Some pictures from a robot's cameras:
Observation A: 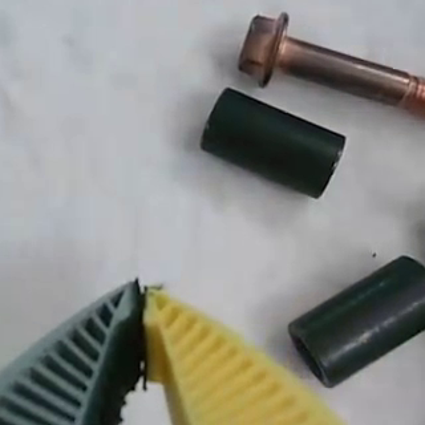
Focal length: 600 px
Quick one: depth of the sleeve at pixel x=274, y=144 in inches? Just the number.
6.0
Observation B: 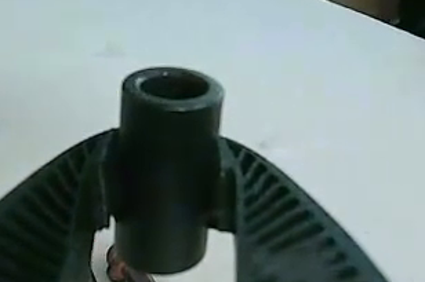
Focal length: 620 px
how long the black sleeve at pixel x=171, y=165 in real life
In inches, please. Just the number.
1.7
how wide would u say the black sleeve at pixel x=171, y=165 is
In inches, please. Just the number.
0.9
